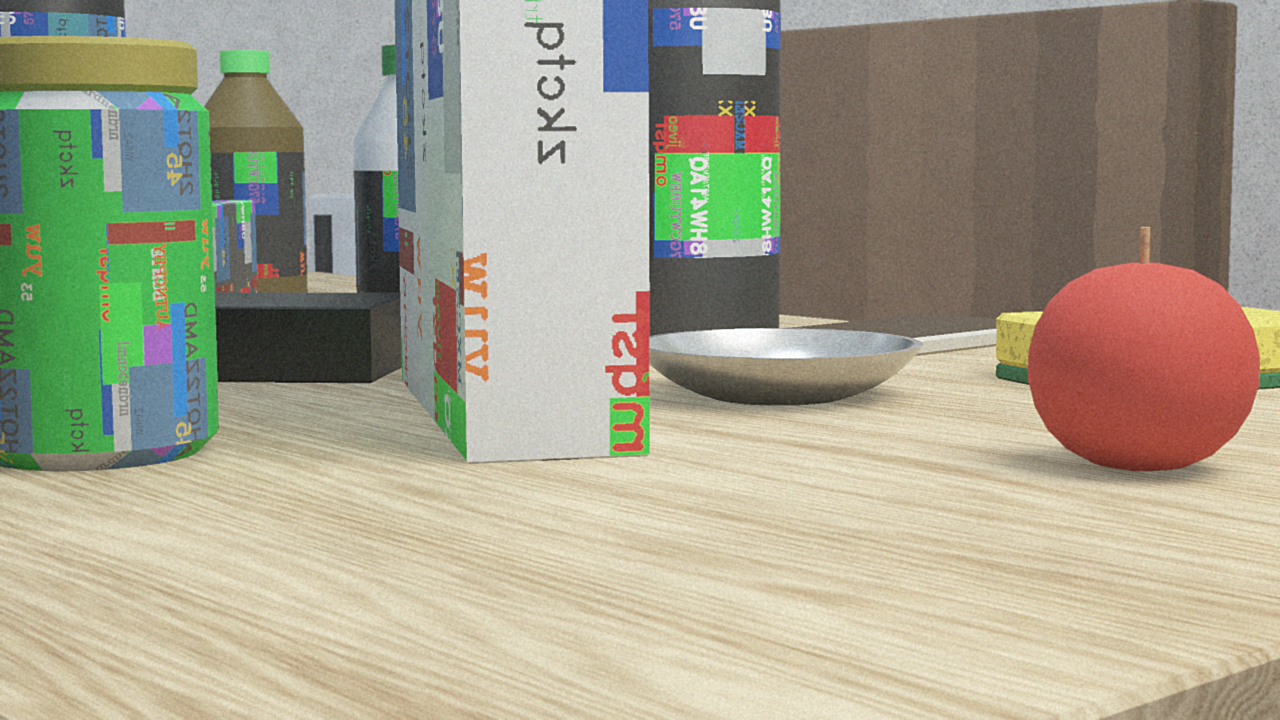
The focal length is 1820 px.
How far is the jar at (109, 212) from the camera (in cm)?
51.0
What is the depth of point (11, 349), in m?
0.51
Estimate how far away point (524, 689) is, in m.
0.30
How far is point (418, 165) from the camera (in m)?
0.63
